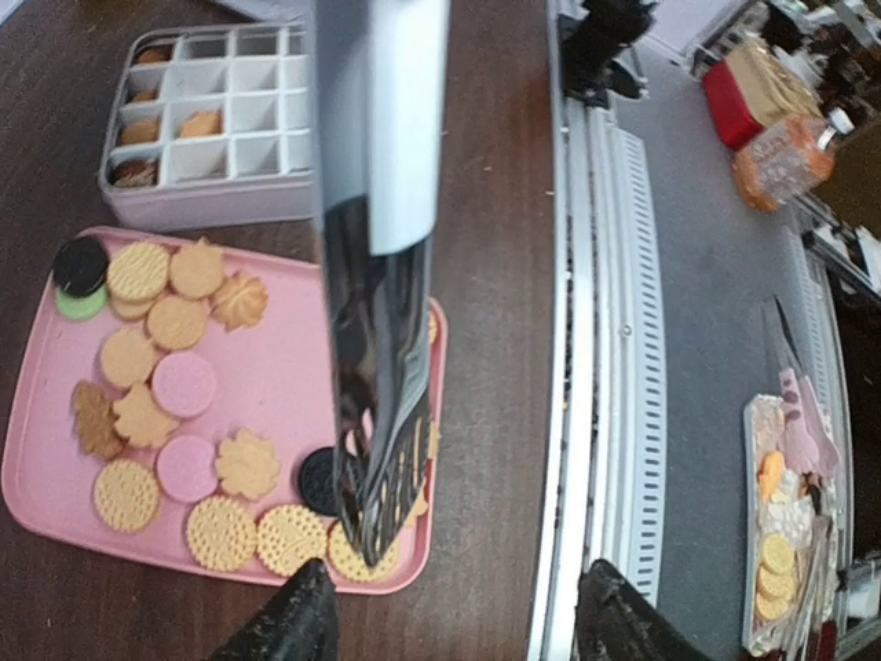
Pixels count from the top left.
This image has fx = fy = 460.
- If the gripper swept sideways toward the leaf-shaped cookie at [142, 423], which of its sides, right or left, would the gripper reach last, as seen from the camera?
= left
- If the pink tray at [273, 364] were knocked straight sideways toward the closer of the photo's left and right edges, which edge would it head for, right or left?
= left
- If the robot was trying to centre the pink tray at [273, 364], did its aim overshoot to the left?
= no
- Which direction in the camera image, left or right, would you advise sending the gripper so it ends up farther from the leaf-shaped cookie?
= right
